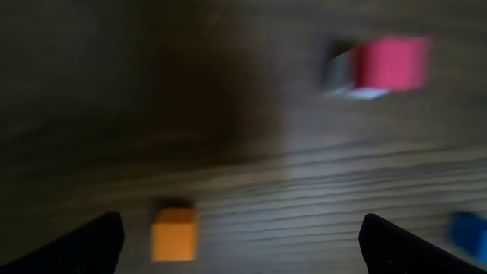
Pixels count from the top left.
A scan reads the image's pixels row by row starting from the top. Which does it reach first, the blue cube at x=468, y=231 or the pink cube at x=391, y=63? the pink cube
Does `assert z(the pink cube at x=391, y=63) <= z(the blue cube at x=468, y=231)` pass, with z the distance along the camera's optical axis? yes
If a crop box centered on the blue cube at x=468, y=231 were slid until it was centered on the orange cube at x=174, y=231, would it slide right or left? left
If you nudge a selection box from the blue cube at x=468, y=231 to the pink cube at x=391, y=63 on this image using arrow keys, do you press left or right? left
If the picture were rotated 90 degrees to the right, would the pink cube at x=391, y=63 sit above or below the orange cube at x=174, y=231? below
